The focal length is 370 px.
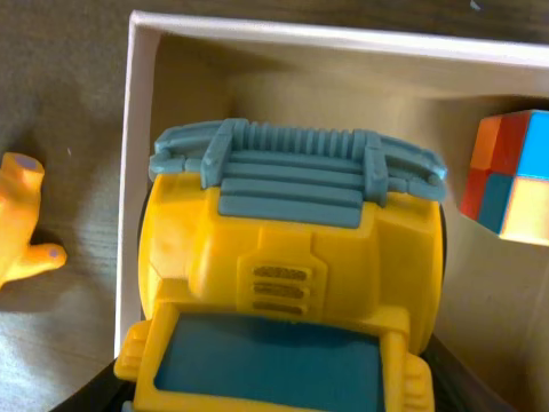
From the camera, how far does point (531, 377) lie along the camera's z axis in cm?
21.0

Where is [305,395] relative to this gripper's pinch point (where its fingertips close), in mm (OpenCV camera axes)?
(6, -4, -36)

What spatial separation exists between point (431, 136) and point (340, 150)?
0.144 metres

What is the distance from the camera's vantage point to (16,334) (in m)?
0.265

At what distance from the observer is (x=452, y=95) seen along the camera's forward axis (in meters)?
0.189

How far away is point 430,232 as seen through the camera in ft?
0.213

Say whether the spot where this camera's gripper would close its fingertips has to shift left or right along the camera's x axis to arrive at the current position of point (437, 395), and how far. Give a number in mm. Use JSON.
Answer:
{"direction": "right", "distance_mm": 29}

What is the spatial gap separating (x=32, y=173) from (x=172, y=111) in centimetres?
13.3

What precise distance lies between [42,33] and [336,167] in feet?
0.778

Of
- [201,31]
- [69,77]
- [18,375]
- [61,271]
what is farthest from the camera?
[18,375]

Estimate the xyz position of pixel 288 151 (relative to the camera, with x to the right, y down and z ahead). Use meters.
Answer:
(0.003, -0.011, 0.073)

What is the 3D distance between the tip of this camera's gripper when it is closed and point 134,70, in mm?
89

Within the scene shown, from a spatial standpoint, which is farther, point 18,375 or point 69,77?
point 18,375

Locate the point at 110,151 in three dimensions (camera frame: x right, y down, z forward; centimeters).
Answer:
(-10.2, -3.4, 22.8)

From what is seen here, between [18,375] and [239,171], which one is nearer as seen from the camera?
[239,171]

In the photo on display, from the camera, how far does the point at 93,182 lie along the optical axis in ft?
0.768

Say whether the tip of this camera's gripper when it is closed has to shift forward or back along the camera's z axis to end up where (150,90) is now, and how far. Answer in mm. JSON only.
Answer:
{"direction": "forward", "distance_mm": 28}

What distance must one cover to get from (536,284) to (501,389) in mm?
66

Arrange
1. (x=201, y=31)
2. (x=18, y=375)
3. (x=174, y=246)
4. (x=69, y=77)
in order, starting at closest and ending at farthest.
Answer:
1. (x=174, y=246)
2. (x=201, y=31)
3. (x=69, y=77)
4. (x=18, y=375)

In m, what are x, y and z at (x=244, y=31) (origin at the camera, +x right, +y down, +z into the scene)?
(-0.009, -0.052, 0.109)

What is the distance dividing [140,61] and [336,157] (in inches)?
3.05

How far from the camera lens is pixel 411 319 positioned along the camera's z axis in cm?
6.8

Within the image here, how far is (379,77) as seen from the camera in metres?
0.163

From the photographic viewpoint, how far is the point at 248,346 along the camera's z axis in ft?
0.206

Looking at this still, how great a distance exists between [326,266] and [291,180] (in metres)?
0.016

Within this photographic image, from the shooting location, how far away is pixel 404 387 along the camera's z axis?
2.59 inches

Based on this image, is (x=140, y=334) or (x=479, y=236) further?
(x=479, y=236)
